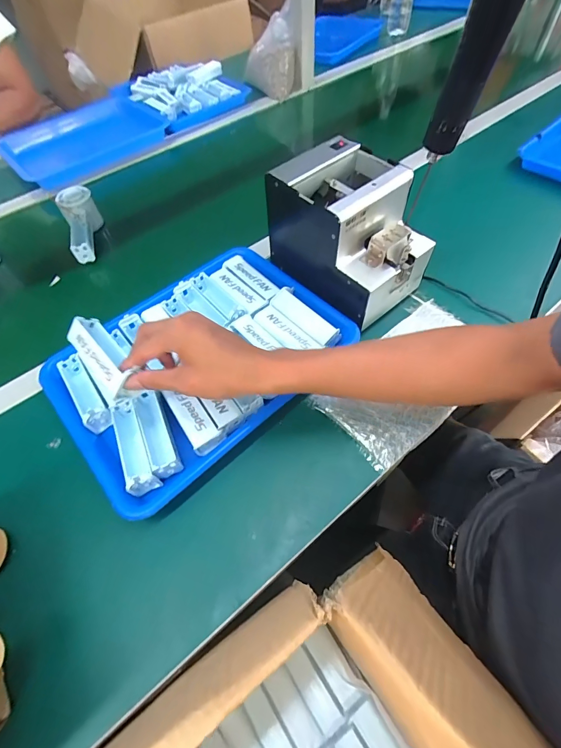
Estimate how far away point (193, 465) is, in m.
0.416
